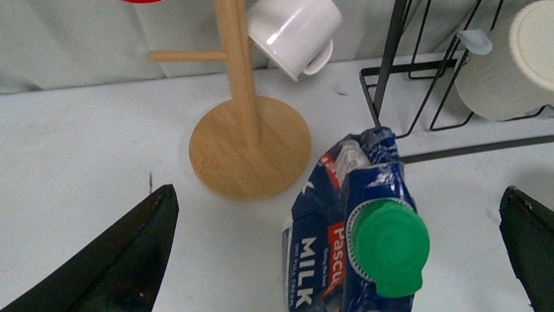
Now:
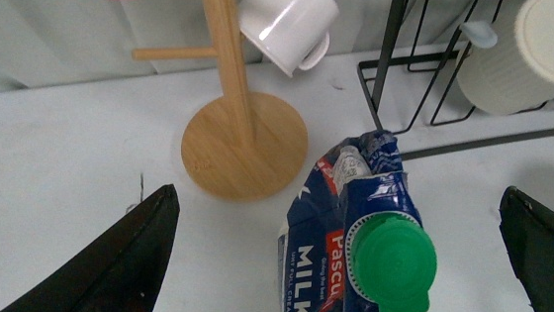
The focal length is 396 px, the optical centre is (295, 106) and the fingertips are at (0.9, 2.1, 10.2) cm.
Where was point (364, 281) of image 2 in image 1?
[363, 260]
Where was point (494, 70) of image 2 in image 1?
[490, 77]
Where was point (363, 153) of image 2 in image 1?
[364, 147]
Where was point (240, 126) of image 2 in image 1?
[247, 128]
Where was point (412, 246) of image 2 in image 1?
[407, 228]
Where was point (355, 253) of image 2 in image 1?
[355, 234]
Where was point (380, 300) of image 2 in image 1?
[377, 277]
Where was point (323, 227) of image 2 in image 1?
[326, 219]
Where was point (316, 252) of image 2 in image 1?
[318, 243]
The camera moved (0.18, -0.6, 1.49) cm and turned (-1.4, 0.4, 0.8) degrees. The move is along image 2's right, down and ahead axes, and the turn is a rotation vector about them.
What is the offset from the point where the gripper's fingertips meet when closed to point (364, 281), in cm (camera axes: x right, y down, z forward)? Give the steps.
Same point in image 1: (363, 260)
Lens distortion: small
Without the rotation = (363, 260) rotated by (1.4, -0.4, -0.8) degrees = (362, 248)
Shift in y = 248 - 281 = -33 px
Pixels from centre = 248 - 106 = 142 px
Depth = (focal length · move down - pixels from centre · move ahead) / shift = (396 · (-0.6) - 142 · 1.49) / (-33) = (-237.6 - 211.58) / (-33) = -449.18 / (-33) = 13.6 cm
Right of the camera = (x - centre x) · depth / focal length = (364 - 295) · 13.6 / 396 = 2.4 cm
Down from the camera = (y - centre y) · depth / focal length = (281 - 106) · 13.6 / 396 = 6.0 cm
From the fingertips = (right, down, depth) - fingertips = (2.4, 6.0, 13.6) - (0.9, 2.1, 10.2) = (1.5, 3.9, 3.4) cm
Between the fingers? no
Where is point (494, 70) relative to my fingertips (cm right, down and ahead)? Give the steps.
Same point in image 1: (490, 77)
Lens distortion: small
Without the rotation = (490, 77) rotated by (1.4, -0.4, -0.8) degrees = (487, 65)
Shift in x = 487 - 494 = -7 px, too small to triangulate
Estimated depth ≈ 31.0 cm
Right of the camera = (x - centre x) · depth / focal length = (494 - 295) · 31.0 / 396 = 15.6 cm
Down from the camera = (y - centre y) · depth / focal length = (70 - 106) · 31.0 / 396 = -2.8 cm
From the fingertips = (right, down, depth) - fingertips = (15.6, -2.8, 31.0) - (0.9, 2.1, 10.2) = (14.7, -4.9, 20.8) cm
Between the fingers? no
